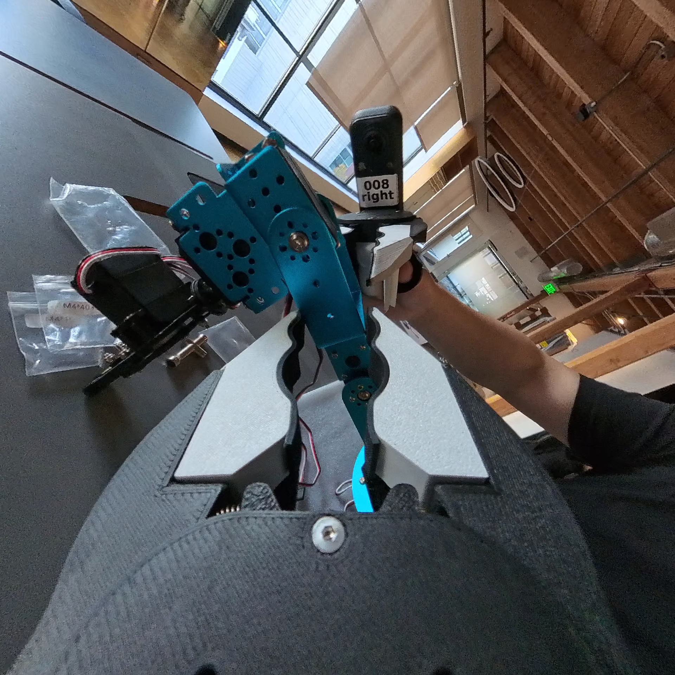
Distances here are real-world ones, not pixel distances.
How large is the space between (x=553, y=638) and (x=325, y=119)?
17.186 ft

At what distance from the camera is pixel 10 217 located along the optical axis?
0.206m

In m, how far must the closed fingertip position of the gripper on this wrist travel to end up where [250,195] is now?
0.068

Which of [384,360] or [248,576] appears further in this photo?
[384,360]

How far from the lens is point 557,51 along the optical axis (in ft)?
10.134

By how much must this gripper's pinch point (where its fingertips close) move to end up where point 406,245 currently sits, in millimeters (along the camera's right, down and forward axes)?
(49, -50, 46)

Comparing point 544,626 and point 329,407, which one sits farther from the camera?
point 329,407

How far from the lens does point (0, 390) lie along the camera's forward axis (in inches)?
6.13

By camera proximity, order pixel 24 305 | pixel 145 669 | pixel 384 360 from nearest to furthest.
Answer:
pixel 145 669 < pixel 384 360 < pixel 24 305

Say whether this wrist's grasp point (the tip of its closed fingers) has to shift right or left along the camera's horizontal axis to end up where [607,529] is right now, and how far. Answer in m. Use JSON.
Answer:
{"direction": "right", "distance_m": 0.312}

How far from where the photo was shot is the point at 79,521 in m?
0.151

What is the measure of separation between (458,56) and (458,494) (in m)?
5.925

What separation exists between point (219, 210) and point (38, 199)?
0.752 feet

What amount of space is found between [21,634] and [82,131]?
16.65 inches

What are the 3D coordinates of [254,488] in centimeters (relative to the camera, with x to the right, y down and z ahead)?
(-1.8, 3.2, 6.0)

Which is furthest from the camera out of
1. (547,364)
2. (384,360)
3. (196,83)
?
(196,83)

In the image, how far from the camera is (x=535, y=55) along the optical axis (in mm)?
3833

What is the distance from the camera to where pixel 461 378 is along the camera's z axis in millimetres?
90

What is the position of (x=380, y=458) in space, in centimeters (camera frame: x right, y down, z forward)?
(1.1, 3.1, 7.1)

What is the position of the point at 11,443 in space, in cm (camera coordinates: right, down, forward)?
(-17.0, 5.6, 14.8)

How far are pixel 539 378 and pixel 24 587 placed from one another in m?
0.516

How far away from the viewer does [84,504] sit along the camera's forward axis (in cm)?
15.5

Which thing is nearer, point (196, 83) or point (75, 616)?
point (75, 616)

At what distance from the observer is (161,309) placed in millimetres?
143

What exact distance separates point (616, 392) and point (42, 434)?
0.587 meters

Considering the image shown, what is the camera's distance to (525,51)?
155.93 inches

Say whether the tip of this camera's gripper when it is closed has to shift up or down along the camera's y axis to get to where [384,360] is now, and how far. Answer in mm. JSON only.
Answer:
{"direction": "down", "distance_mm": 22}
